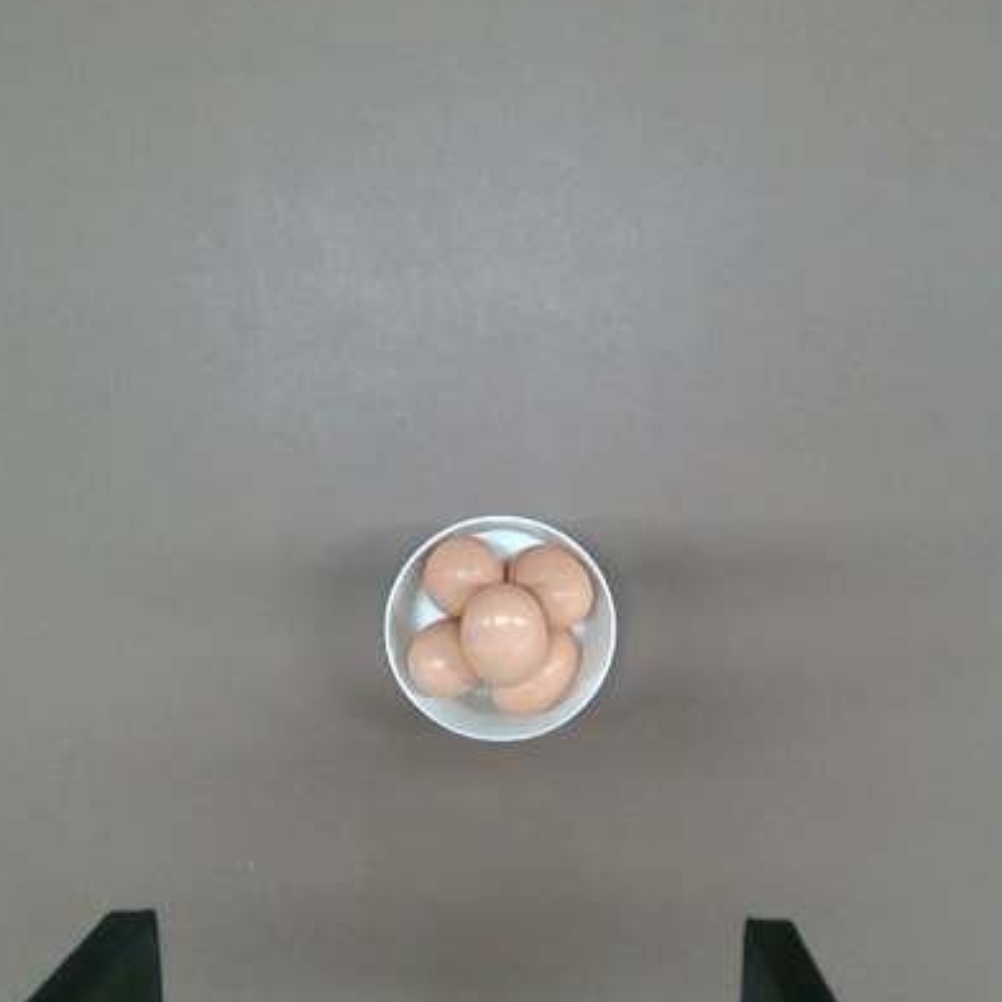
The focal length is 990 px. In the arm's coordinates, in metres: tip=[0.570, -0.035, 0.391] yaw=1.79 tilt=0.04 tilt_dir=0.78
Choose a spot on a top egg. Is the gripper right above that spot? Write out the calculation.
Top egg: at (504, 632)
Going straight down, the gripper lands at: (482, 599)
Offset right in the image: about 0.011 m
Offset up in the image: about -0.016 m
Image right, in the arm's axes = (cos(yaw), sin(yaw)) = (cos(1.79), sin(1.79)) = (-0.217, 0.976)
Image up, in the arm's axes = (-sin(yaw), cos(yaw)) = (-0.976, -0.217)
Move = offset right * image right + offset up * image up = 0.011 * (-0.217, 0.976) + (-0.016) * (-0.976, -0.217) = (0.013, 0.014) m
New position = tip + move = (0.570, -0.035) + (0.013, 0.014) = (0.583, -0.021) m
Distance to move = sqrt(0.013^2 + 0.014^2) = 0.019 m
Lined up (within 0.02 m)? 0.019 < 0.02, so yes
